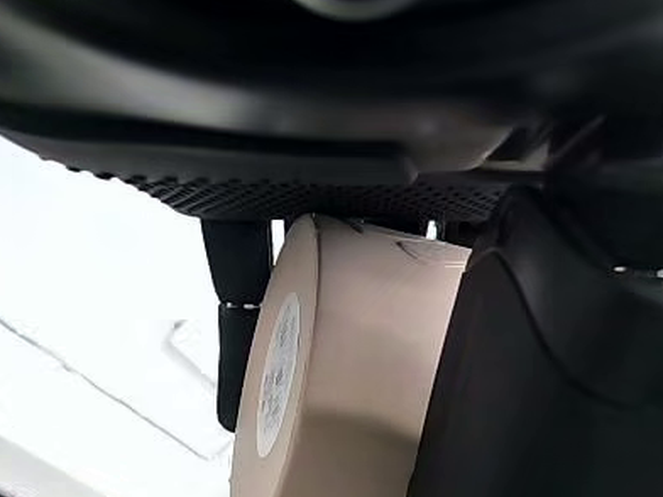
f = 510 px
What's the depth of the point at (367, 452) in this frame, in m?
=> 0.074 m, roughly.
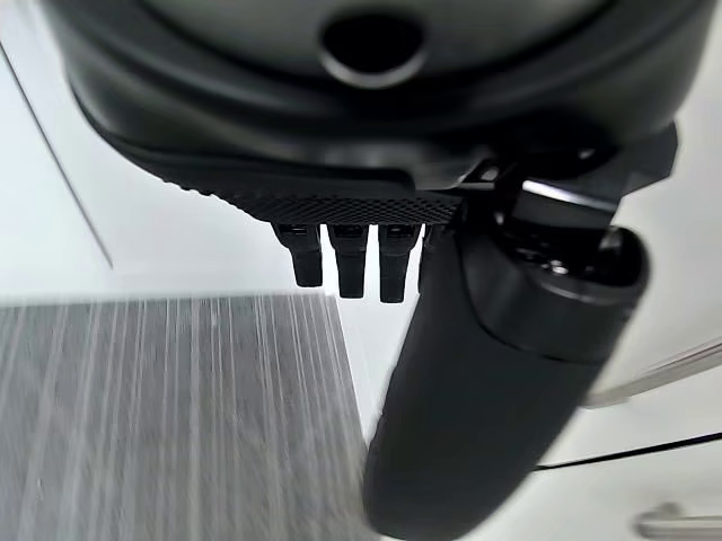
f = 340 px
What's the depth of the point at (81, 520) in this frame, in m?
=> 0.438 m, roughly.
